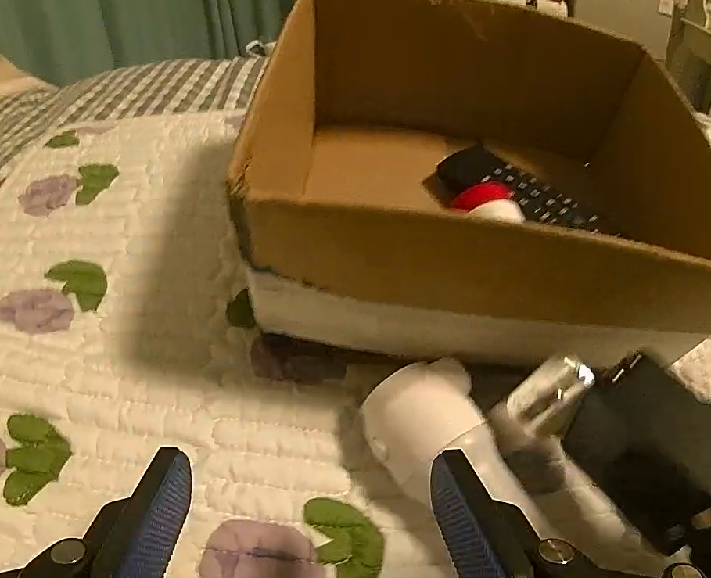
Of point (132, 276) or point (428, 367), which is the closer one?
point (428, 367)

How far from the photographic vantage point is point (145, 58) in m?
1.435

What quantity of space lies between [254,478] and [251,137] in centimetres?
12.9

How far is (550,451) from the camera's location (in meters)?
0.177

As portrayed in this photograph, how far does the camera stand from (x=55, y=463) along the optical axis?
0.160 metres

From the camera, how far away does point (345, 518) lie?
173 mm

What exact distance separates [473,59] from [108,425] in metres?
0.291

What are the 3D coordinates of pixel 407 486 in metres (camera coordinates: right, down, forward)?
(0.021, 0.077, 0.177)

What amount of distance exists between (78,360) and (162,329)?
45 mm

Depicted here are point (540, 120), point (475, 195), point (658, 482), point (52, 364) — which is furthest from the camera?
point (540, 120)

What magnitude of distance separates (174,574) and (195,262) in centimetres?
16.2

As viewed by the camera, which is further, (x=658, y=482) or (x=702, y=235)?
(x=702, y=235)

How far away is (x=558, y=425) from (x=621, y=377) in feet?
0.102

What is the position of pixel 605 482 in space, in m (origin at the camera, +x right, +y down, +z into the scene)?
(0.095, 0.069, 0.152)

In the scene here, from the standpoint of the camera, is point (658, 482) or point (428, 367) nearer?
point (658, 482)

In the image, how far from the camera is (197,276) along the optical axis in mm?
247

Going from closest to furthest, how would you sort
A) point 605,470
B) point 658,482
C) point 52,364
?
point 658,482
point 605,470
point 52,364

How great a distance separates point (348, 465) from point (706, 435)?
0.470 ft

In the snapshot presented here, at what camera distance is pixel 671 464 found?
125mm

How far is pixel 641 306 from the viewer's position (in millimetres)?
162

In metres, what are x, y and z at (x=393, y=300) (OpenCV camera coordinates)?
(0.014, 0.004, 0.172)

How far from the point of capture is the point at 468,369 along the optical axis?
21.5 cm

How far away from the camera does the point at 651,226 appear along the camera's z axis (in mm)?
247
